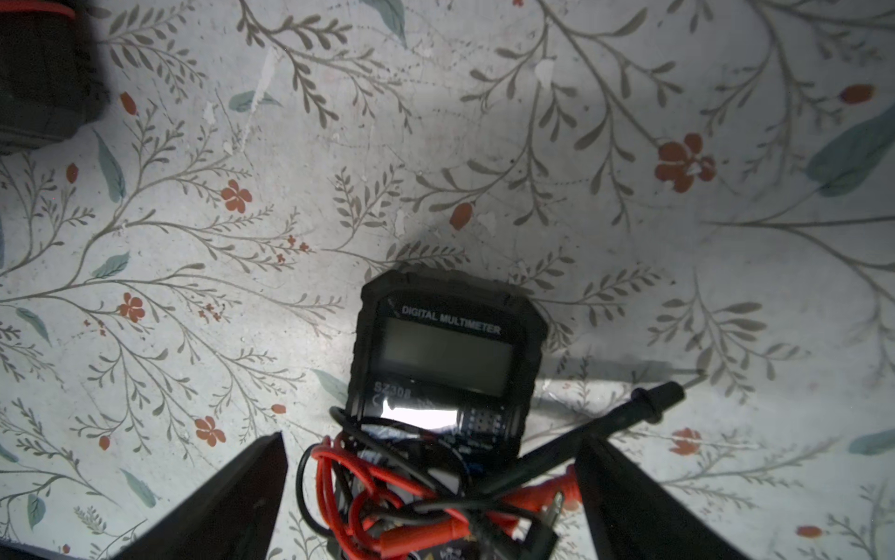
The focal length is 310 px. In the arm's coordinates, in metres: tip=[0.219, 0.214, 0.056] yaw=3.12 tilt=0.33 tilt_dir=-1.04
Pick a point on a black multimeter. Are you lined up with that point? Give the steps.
Black multimeter: pixel (452, 333)
Where the gripper would land: (446, 412)
Error right in the picture ≈ 0.001 m
Error up in the picture ≈ 0.028 m
Picture right, in the arm's axes = (cos(yaw), sin(yaw)) = (cos(3.12), sin(3.12)) = (-1.000, 0.022)
Picture up, in the arm's axes = (-sin(yaw), cos(yaw)) = (-0.022, -1.000)
Move = error right * picture right + error up * picture up = 0.001 * (-1.000, 0.022) + 0.028 * (-0.022, -1.000) = (-0.002, -0.028) m
New position = tip + move = (0.219, 0.214) + (-0.002, -0.028) = (0.217, 0.186) m
Length of the move = sqrt((-0.002)^2 + (-0.028)^2) = 0.028 m
Lined up (within 0.02 m)? 0.028 >= 0.02, so no
